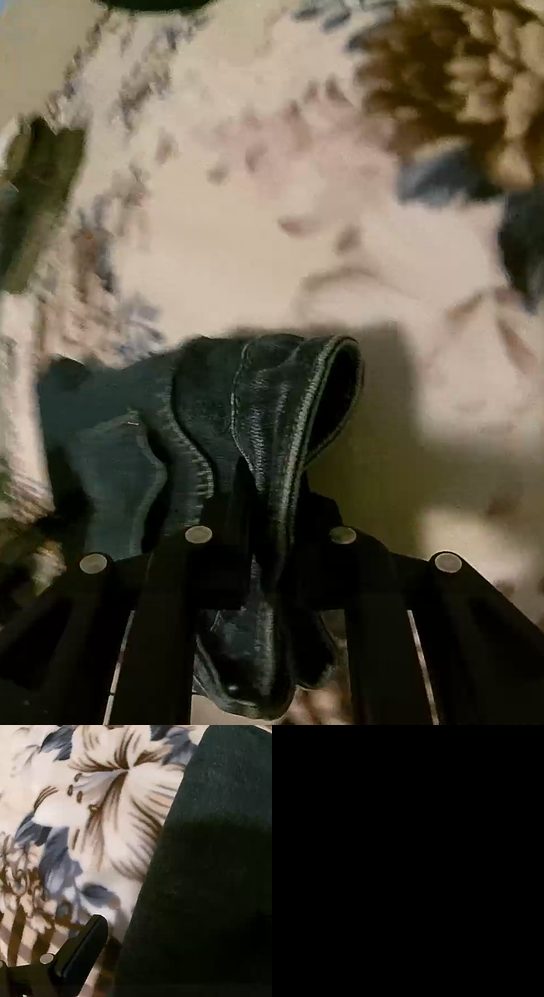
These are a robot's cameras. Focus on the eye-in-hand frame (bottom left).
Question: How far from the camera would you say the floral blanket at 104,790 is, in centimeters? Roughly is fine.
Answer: about 15 centimeters

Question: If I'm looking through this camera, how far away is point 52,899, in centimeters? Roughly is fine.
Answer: about 14 centimeters

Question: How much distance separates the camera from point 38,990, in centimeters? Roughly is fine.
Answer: about 6 centimeters

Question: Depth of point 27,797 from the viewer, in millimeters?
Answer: about 170 millimeters

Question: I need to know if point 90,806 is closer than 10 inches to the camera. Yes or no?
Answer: yes

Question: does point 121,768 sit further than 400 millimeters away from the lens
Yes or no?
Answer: no

